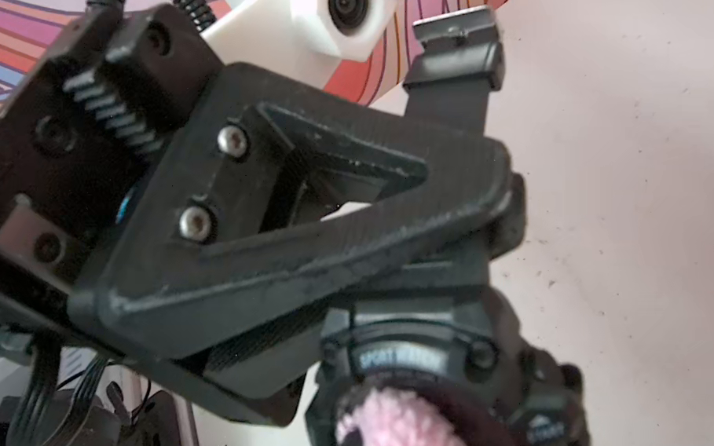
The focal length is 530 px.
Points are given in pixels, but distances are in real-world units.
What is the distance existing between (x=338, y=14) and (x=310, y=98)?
68 millimetres

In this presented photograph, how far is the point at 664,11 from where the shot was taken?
493mm

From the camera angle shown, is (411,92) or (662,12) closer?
(411,92)

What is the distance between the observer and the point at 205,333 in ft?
0.388

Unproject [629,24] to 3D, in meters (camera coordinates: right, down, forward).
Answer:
(0.278, -0.189, 0.503)

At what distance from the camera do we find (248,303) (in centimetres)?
11.3

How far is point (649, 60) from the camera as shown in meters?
0.466

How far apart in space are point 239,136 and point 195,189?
0.017 m

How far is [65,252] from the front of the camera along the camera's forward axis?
12.3cm

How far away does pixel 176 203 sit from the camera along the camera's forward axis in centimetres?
12.1

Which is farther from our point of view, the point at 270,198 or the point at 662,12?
the point at 662,12

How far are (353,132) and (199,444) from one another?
407 millimetres

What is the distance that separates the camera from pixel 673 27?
47.6 centimetres

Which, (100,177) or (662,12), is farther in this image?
(662,12)

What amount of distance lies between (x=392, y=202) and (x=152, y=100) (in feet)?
0.224

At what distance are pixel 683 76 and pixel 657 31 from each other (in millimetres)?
69

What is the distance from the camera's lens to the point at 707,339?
1.075 ft

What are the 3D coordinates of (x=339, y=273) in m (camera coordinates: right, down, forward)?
(-0.003, 0.009, 0.108)

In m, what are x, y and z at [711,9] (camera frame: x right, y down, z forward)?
(0.339, -0.190, 0.466)

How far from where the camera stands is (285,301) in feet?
0.370

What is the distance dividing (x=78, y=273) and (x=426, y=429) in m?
0.087
